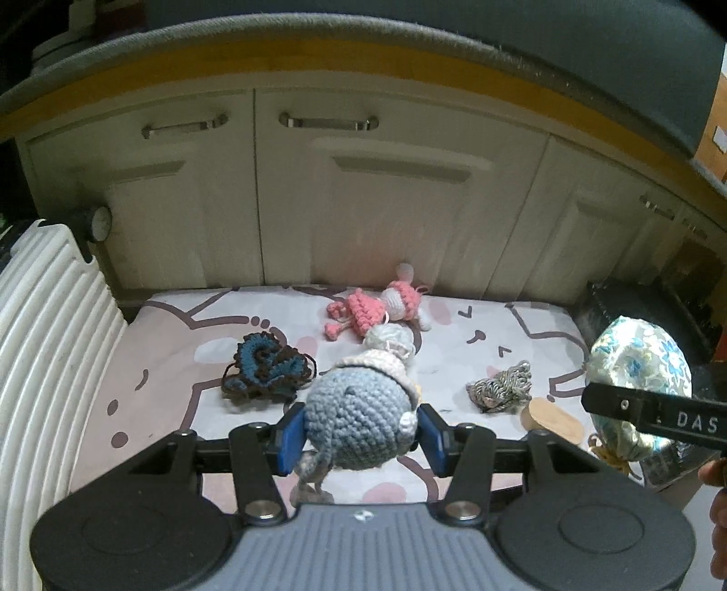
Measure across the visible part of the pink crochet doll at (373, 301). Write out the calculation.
Real size ≈ 12.6 cm
Edges: (327, 306), (421, 296)
Size in the image = √((421 − 327)² + (306 − 296)²) = 95 px
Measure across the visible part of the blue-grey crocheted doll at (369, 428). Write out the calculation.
Real size ≈ 4.4 cm
Edges: (305, 420), (414, 435)
Size in the image = √((414 − 305)² + (435 − 420)²) = 110 px
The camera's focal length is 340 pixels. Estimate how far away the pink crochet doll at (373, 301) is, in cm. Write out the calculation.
Distance from the camera = focal length × real size / size in the image = 340 × 12.6 / 95 = 45.1 cm
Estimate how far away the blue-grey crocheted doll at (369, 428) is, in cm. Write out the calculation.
Distance from the camera = focal length × real size / size in the image = 340 × 4.4 / 110 = 13.6 cm
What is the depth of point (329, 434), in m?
0.127
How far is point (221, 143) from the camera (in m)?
0.315
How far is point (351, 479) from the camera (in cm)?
31.3
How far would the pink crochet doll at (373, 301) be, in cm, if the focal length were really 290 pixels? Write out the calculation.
Distance from the camera = focal length × real size / size in the image = 290 × 12.6 / 95 = 38.5 cm
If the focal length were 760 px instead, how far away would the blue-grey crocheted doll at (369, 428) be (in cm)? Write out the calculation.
Distance from the camera = focal length × real size / size in the image = 760 × 4.4 / 110 = 30.4 cm
